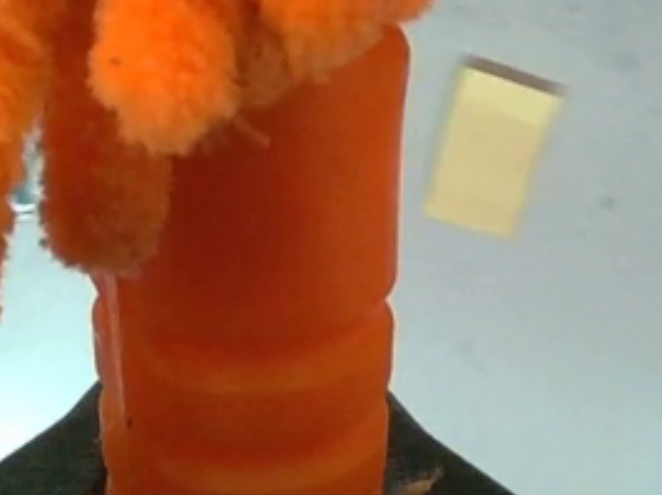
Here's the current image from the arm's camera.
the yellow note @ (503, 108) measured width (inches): 2.0
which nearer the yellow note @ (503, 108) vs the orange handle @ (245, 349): orange handle
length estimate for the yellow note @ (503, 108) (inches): 3.1
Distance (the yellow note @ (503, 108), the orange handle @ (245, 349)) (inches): 17.3
